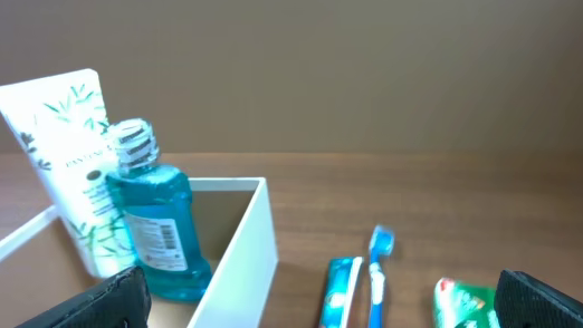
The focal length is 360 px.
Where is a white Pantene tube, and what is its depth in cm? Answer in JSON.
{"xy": [50, 107], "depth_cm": 28.4}
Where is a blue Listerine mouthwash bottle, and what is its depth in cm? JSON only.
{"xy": [150, 189], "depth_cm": 28.8}
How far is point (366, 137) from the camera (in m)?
0.624
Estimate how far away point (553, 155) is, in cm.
58.8
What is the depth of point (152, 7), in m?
0.562
